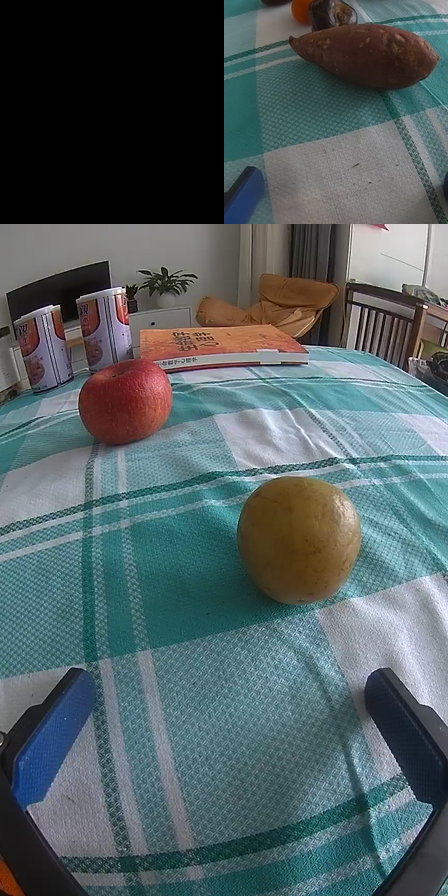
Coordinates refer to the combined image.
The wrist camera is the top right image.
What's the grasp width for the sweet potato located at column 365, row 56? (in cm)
Around 3.8 cm, I'd say.
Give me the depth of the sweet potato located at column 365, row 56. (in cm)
Maybe 12.6 cm.
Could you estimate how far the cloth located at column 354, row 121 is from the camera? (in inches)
The cloth located at column 354, row 121 sits about 5.3 in away.
